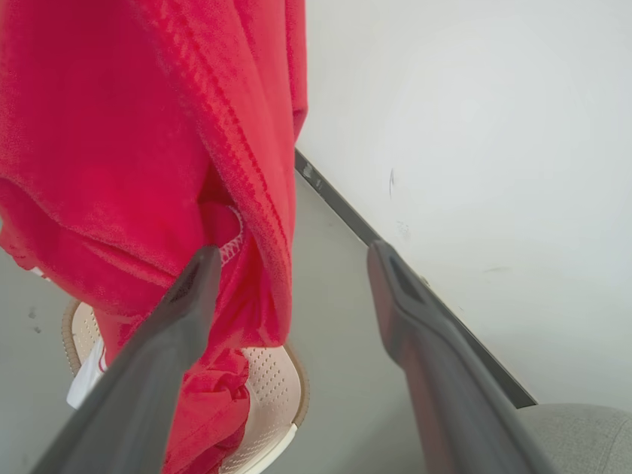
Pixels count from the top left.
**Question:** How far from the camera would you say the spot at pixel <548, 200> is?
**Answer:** 0.64 m

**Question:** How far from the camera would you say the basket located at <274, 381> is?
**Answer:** 0.53 m

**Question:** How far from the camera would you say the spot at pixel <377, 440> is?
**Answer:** 0.63 m

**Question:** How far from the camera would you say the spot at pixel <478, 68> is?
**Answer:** 0.65 m

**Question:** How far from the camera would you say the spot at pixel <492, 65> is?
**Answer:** 0.64 m

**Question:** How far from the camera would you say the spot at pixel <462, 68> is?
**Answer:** 0.67 m

